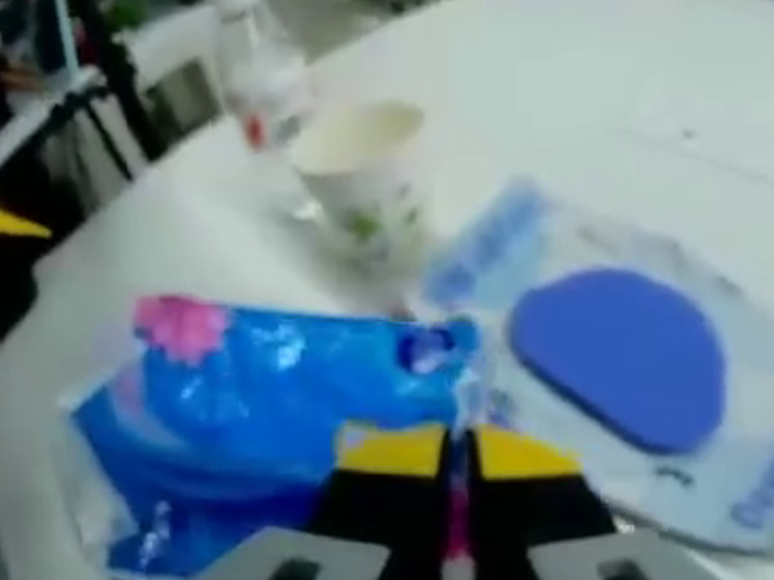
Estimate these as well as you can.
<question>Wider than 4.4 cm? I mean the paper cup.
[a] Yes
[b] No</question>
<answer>[a] Yes</answer>
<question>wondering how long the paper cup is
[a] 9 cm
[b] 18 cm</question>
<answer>[a] 9 cm</answer>
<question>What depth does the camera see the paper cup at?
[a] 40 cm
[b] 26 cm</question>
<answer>[b] 26 cm</answer>
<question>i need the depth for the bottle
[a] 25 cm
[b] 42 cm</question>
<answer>[a] 25 cm</answer>
